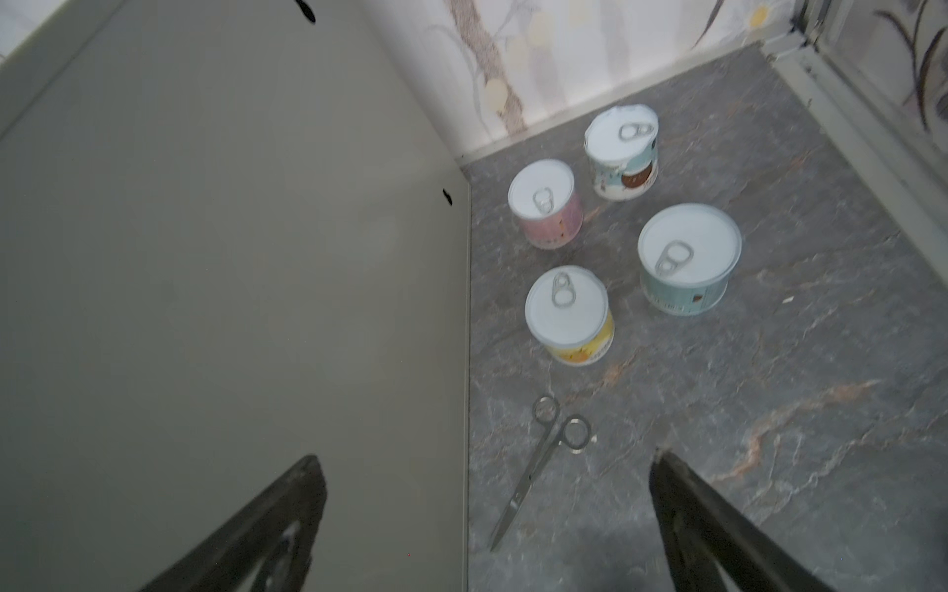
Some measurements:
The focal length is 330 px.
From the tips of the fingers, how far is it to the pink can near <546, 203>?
0.31 m
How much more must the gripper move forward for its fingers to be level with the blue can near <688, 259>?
0.20 m
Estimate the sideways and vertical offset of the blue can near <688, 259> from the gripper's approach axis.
0.17 m right and 0.02 m down
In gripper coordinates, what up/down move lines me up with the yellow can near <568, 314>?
0.07 m down
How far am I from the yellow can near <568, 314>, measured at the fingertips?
0.22 m
